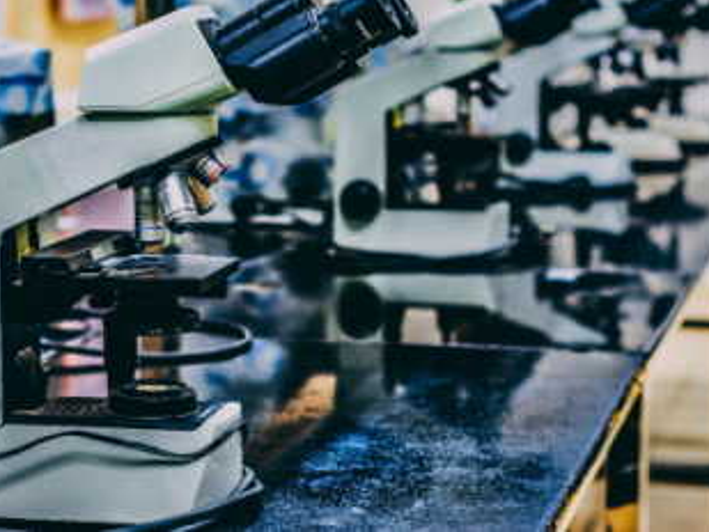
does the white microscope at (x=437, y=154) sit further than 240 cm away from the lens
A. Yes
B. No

B. No

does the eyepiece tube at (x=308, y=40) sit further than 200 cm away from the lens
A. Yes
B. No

B. No

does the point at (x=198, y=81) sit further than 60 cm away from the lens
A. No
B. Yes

B. Yes

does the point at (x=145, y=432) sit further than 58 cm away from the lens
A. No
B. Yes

B. Yes

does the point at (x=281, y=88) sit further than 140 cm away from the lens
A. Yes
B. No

B. No

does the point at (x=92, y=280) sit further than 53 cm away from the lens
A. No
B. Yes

B. Yes

